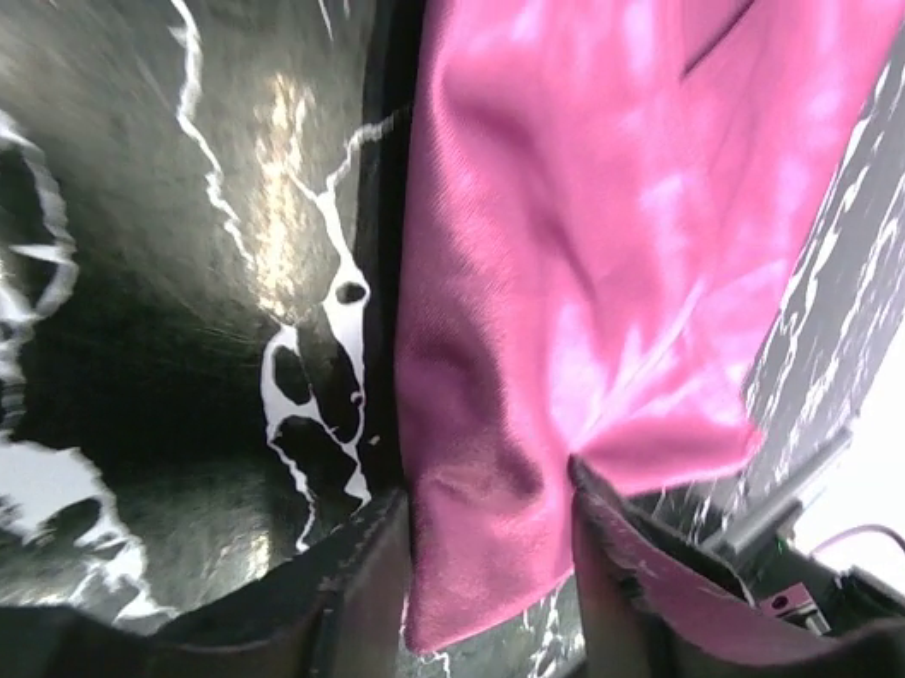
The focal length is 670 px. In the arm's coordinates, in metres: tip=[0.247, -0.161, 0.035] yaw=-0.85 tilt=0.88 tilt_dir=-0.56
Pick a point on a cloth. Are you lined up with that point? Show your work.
Cloth: pixel (625, 161)
Spot straight below the gripper: (471, 488)
Error right in the picture ≈ 0.070 m
Error up in the picture ≈ 0.056 m
Picture right, in the arm's axes = (cos(yaw), sin(yaw)) = (cos(-0.85), sin(-0.85)) = (0.660, -0.751)
Picture up, in the arm's axes = (-sin(yaw), cos(yaw)) = (0.751, 0.660)
Move = error right · picture right + error up · picture up = 0.070 · (0.660, -0.751) + 0.056 · (0.751, 0.660) = (0.088, -0.016) m
New position = tip + move = (0.247, -0.161) + (0.088, -0.016) = (0.335, -0.177) m
Distance to move = √(0.088² + (-0.016)²) = 0.089 m
Lined up (within 0.02 m)? 0.089 ≥ 0.02, so no
